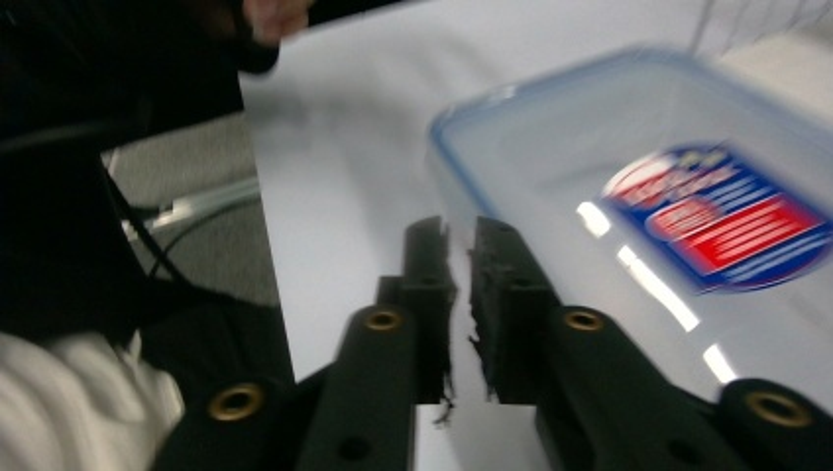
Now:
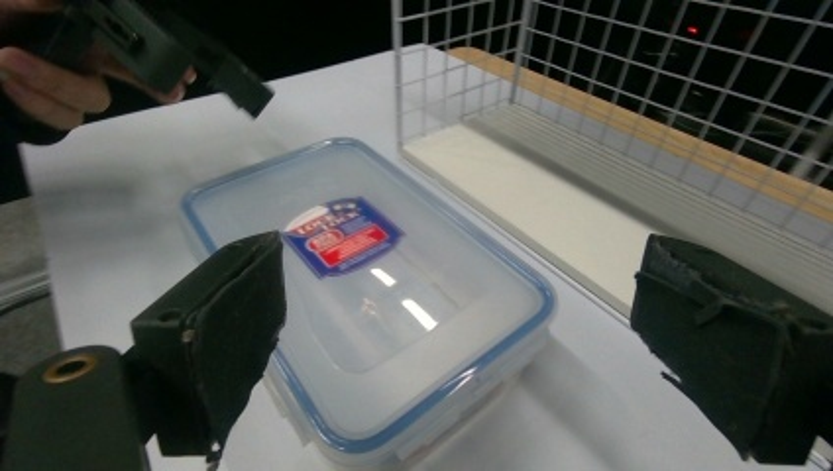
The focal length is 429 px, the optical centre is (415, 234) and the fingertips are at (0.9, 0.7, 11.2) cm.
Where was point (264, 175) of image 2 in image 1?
[544, 99]
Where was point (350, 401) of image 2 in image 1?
out of view
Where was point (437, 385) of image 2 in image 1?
out of view
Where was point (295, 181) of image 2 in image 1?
[597, 111]
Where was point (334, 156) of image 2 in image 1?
[648, 74]
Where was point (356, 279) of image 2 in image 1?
[775, 306]
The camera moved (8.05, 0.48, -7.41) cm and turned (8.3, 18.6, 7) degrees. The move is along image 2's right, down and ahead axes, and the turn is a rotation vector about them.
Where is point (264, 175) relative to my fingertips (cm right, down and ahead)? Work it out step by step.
In image 1: (544, 99)
Lens distortion: small
With the camera's turn undone = (544, 99) rotated by (-8.3, -18.6, -7) degrees = (387, 163)
Disparity in x = 387 - 264 = 123 px
Pixels from centre = 387 - 415 = -28 px
Depth = (focal length * move right - pixels from centre * move ahead) / disparity = (429 * 8.05 - (-28) * (-7.41)) / 123 = (3453.45 - 207.48) / 123 = 3245.97 / 123 = 26.4 cm
Right of the camera = (x - centre x) * depth / focal length = (264 - 415) * 26.4 / 429 = -9.3 cm
Down from the camera = (y - centre y) * depth / focal length = (175 - 234) * 26.4 / 429 = -3.6 cm
From the fingertips = (right, down, depth) - fingertips = (-9.3, -3.6, 26.4) - (0.9, 0.7, 11.2) = (-10.2, -4.3, 15.2) cm
Between the fingers? no
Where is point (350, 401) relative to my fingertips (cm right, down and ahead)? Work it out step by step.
In image 1: out of view, so can't triangulate
Depth ≈ 15.5 cm
Right of the camera = (x - centre x) * depth / focal length = (350 - 415) * 15.5 / 429 = -2.3 cm
Down from the camera = (y - centre y) * depth / focal length = (401 - 234) * 15.5 / 429 = 6.0 cm
From the fingertips = (right, down, depth) - fingertips = (-2.3, 6.0, 15.5) - (0.9, 0.7, 11.2) = (-3.2, 5.3, 4.3) cm
Between the fingers? no
